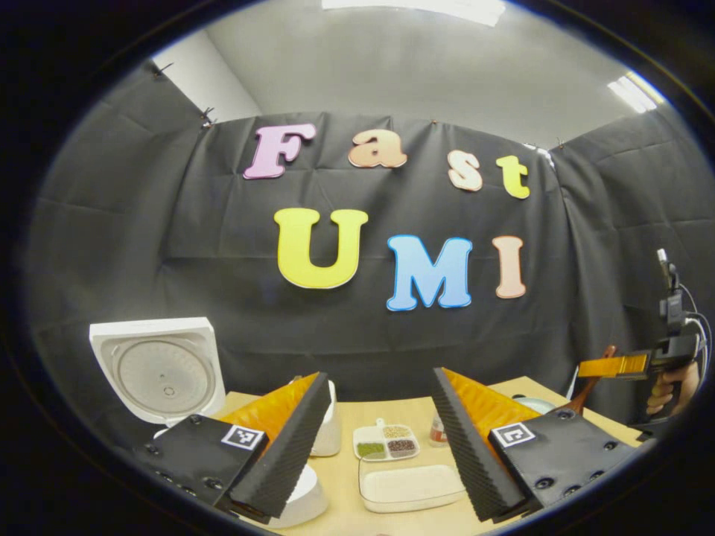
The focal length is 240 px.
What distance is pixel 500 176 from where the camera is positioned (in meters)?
0.94

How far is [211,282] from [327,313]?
1.641 feet

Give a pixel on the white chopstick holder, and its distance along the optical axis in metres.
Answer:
(329,435), 0.443 metres

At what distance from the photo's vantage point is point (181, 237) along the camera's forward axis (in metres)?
0.83

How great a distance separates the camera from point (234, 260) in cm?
85.3

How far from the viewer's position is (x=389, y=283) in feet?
3.00

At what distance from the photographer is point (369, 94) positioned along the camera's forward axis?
72.54 inches

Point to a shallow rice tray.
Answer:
(410, 487)

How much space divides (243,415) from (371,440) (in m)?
0.64

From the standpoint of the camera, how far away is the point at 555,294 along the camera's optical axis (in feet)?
2.84

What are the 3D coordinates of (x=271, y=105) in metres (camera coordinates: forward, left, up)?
(1.908, 0.999, 2.023)

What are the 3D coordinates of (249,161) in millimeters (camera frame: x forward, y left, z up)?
(894, 497, 538)

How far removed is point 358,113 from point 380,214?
640 millimetres

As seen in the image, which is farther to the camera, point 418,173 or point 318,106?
point 318,106

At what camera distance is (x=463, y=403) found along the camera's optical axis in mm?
94

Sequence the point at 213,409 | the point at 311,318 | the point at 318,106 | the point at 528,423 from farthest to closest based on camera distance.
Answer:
the point at 318,106 → the point at 311,318 → the point at 213,409 → the point at 528,423

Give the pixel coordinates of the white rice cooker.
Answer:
(298, 495)

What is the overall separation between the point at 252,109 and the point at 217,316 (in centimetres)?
237.0

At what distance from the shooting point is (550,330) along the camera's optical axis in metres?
0.85

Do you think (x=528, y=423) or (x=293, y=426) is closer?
(x=528, y=423)
